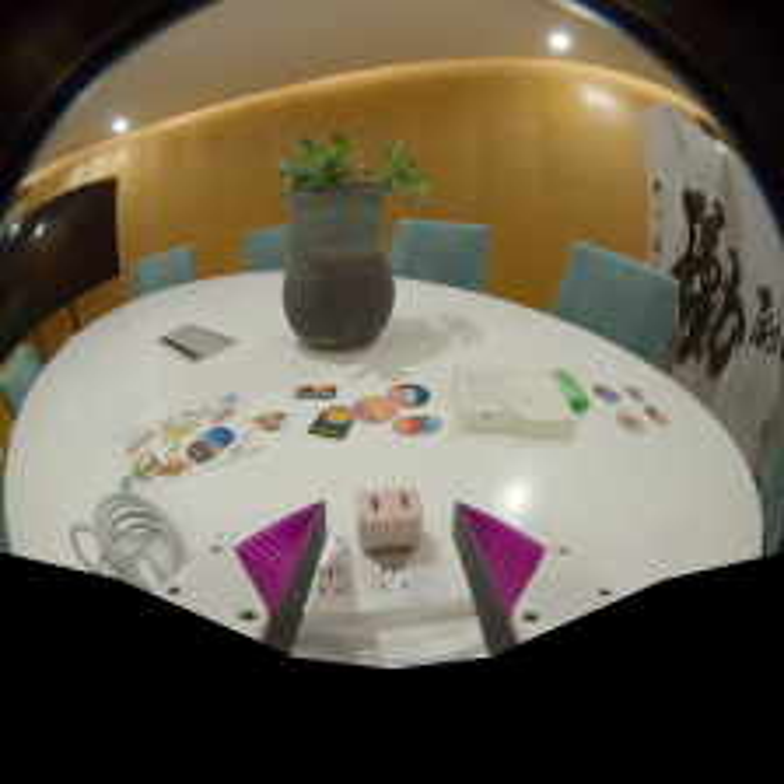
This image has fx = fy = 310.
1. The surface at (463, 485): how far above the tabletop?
~0.0cm.
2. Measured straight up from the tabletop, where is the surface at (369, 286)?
~11.8cm.
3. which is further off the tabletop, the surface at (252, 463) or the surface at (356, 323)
The surface at (356, 323).
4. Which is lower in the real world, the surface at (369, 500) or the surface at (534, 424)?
The surface at (534, 424).
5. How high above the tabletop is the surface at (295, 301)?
~10.0cm.
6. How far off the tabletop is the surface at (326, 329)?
~5.6cm.
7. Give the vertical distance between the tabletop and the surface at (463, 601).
~2.5cm.
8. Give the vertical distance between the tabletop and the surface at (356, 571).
~3.1cm.
